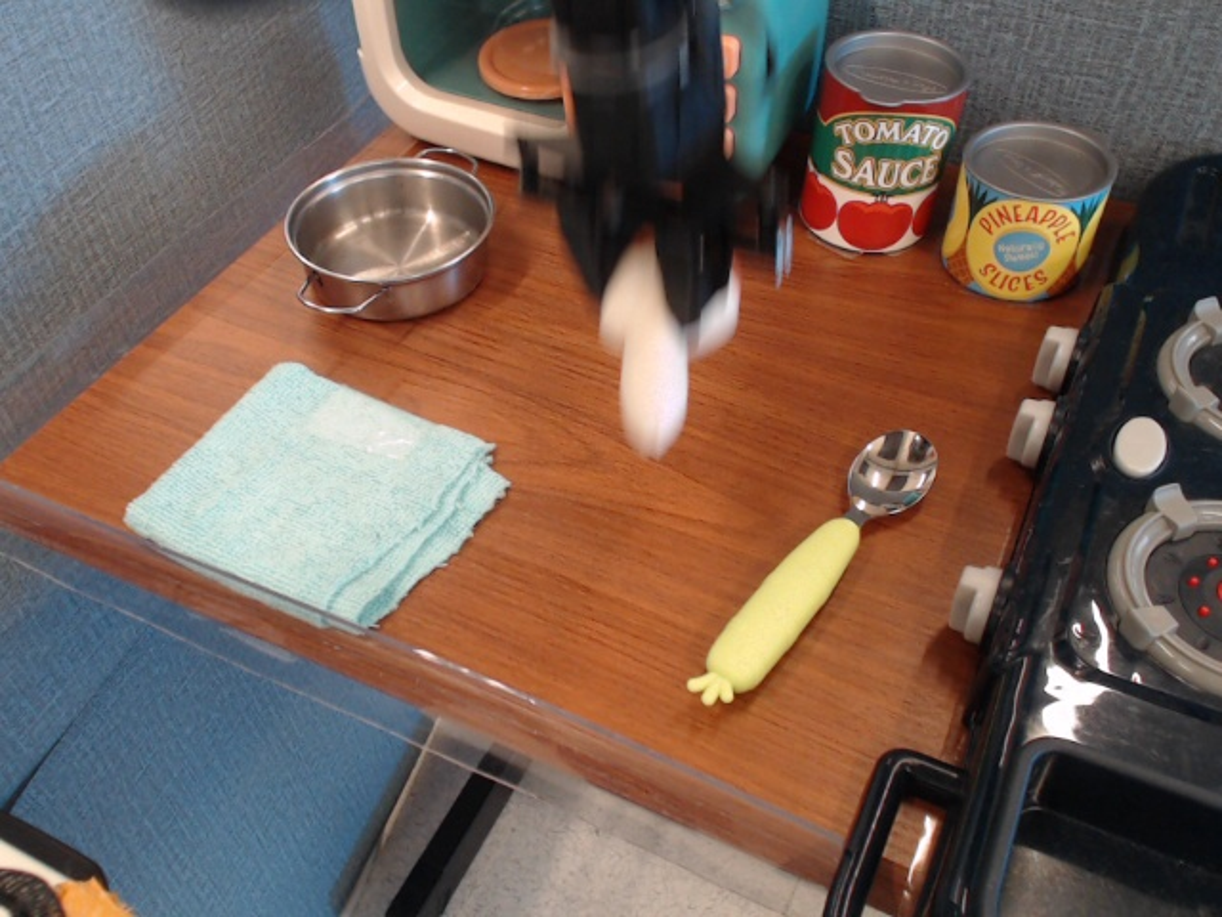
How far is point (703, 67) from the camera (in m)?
0.352
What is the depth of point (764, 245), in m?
0.357
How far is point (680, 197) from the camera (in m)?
0.357
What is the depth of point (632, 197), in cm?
36.0
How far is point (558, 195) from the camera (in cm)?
39.6
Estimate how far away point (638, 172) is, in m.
0.351
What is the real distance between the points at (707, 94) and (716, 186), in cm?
2.9
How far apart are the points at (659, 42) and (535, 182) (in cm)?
8.4
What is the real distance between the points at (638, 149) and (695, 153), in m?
0.029
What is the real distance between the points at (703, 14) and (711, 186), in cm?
5.0
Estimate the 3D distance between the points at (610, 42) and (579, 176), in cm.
5.8
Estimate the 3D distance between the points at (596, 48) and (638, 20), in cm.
1.7
